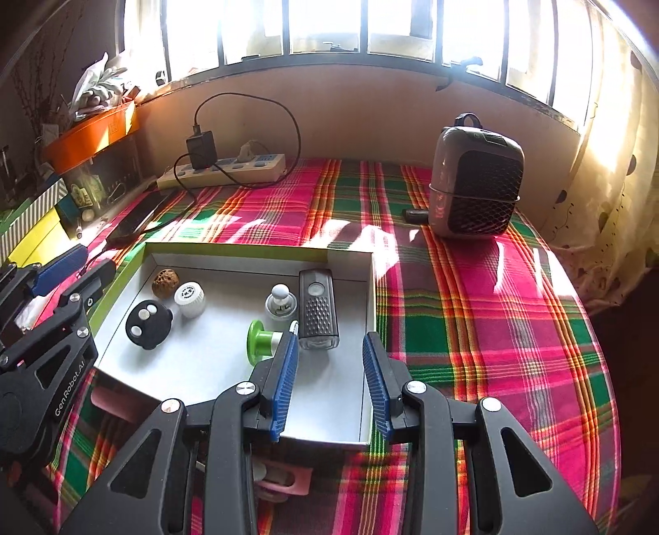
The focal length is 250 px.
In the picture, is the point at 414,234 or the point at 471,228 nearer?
the point at 471,228

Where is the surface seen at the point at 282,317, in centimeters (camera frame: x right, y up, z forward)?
(-3.5, -3.2, 19.0)

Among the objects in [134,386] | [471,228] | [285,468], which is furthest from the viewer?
[471,228]

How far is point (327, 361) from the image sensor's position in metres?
0.174

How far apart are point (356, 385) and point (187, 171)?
1.531 ft

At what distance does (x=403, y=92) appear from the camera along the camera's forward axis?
352 mm

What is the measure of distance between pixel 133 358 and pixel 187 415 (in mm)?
162

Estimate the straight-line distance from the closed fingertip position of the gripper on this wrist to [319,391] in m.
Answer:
0.051

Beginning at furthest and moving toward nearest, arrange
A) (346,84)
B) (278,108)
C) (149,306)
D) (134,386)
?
(278,108)
(346,84)
(149,306)
(134,386)

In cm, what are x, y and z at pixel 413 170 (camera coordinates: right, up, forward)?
(16.1, 19.9, 42.9)

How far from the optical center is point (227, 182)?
388 millimetres

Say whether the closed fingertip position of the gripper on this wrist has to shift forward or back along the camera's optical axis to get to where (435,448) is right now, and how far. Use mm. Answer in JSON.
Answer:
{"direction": "back", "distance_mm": 79}

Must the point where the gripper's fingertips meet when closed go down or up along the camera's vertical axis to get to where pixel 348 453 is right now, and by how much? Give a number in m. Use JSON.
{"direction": "down", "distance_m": 0.073}

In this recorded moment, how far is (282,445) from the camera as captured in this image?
132mm

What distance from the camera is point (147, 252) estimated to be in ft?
0.746

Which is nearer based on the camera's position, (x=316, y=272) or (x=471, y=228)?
(x=316, y=272)

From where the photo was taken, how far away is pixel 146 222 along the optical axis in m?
0.305

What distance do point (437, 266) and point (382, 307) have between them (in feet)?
0.278

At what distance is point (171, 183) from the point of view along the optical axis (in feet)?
1.276

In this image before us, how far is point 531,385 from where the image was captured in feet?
0.473

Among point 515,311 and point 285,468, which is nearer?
point 285,468

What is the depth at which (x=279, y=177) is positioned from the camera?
0.398 meters

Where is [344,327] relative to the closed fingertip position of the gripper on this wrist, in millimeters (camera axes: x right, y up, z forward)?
(12, -3, 65)

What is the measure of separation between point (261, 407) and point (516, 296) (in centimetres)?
26.2

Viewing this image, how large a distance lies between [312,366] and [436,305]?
121mm

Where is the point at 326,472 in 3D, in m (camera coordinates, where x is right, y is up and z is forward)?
(-0.001, -0.119, 0.120)

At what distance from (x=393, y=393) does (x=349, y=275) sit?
0.154 meters
